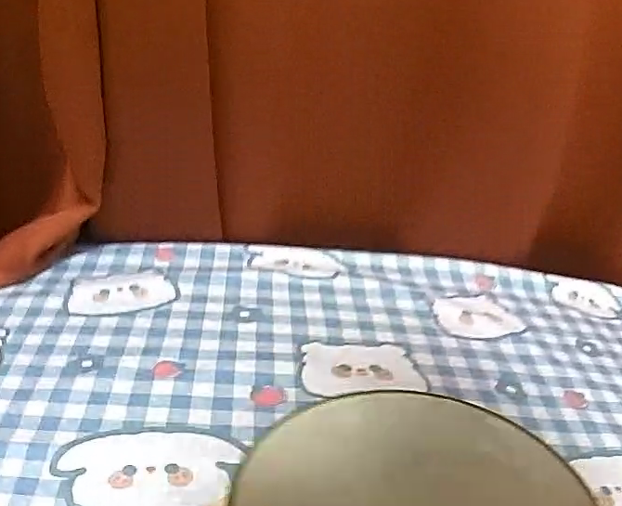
> i need the depth for the point at <482, 180>
(Unit: millimeters) Tell me briefly.
Close to 598 millimeters.
> At what distance from the camera does the checked tablecloth at <45, 433> appear, in millimeters? Answer in a sentence.
Its depth is about 333 millimeters.
> Could you estimate how far the orange curtain at <232, 60> is from the camera, in millimeters? Answer in a sentence.
Its depth is about 515 millimeters.
> depth of the point at <454, 175>
(Unit: millimeters) Answer in a sentence.
I'd say 594 millimeters.
> I'd like the distance from the camera to the point at <76, 382>. (Unit: millimeters) Tell me briefly.
Roughly 385 millimeters from the viewpoint.
> Quick check: how far is the orange curtain at <232, 60> from the checked tablecloth at <45, 433>, in millimeters? Tell me briefly.
Just about 364 millimeters.
> Determine the distance from the point at <459, 491> to the point at <128, 136>. (Unit: millimeters) Tell me briefly.
roughly 445 millimeters
> In this image, which is closer: the point at <128, 136> or the point at <459, 491>? Tell me briefly.
the point at <459, 491>
